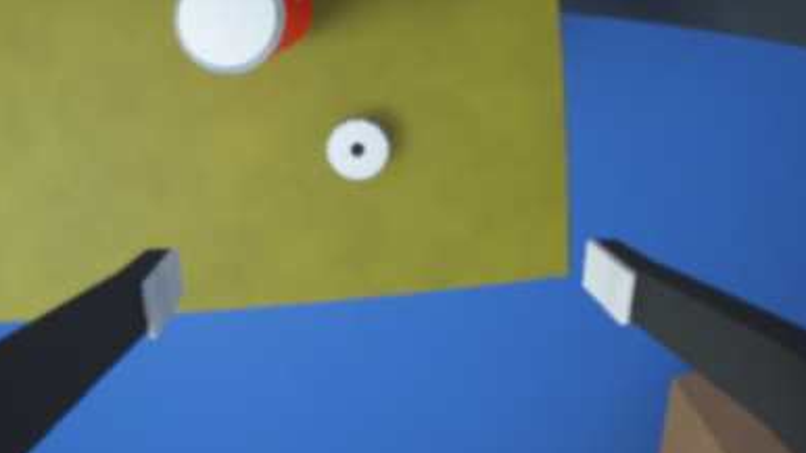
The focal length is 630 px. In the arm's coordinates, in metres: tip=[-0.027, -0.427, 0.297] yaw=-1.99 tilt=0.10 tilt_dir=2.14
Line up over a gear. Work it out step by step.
Gear: at (358, 159)
Going straight down, the gripper lands at: (381, 96)
Offset right in the picture ≈ -0.016 m
Offset up in the picture ≈ -0.040 m
Picture right, in the arm's axes = (cos(yaw), sin(yaw)) = (cos(-1.99), sin(-1.99)) = (-0.407, -0.913)
Picture up, in the arm's axes = (-sin(yaw), cos(yaw)) = (0.913, -0.407)
Move = offset right × picture right + offset up × picture up = -0.016 × (-0.407, -0.913) + (-0.040) × (0.913, -0.407) = (-0.030, 0.031) m
Target = tip + move = (-0.027, -0.427) + (-0.030, 0.031) = (-0.057, -0.396) m
Length of the move = √((-0.030)² + 0.031²) = 0.043 m
Lined up already (within 0.02 m)? 0.043 ≥ 0.02, so no
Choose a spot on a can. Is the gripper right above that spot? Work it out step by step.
Can: at (241, 15)
Going straight down, the gripper lands at: (381, 96)
Offset right in the picture ≈ -0.063 m
Offset up in the picture ≈ 0.058 m
Picture right, in the arm's axes = (cos(yaw), sin(yaw)) = (cos(-1.99), sin(-1.99)) = (-0.407, -0.913)
Picture up, in the arm's axes = (-sin(yaw), cos(yaw)) = (0.913, -0.407)
Move = offset right × picture right + offset up × picture up = -0.063 × (-0.407, -0.913) + 0.058 × (0.913, -0.407) = (0.079, 0.034) m
Target = tip + move = (-0.027, -0.427) + (0.079, 0.034) = (0.052, -0.393) m
Length of the move = √(0.079² + 0.034²) = 0.086 m
Lined up (within 0.02 m)? 0.086 ≥ 0.02, so no
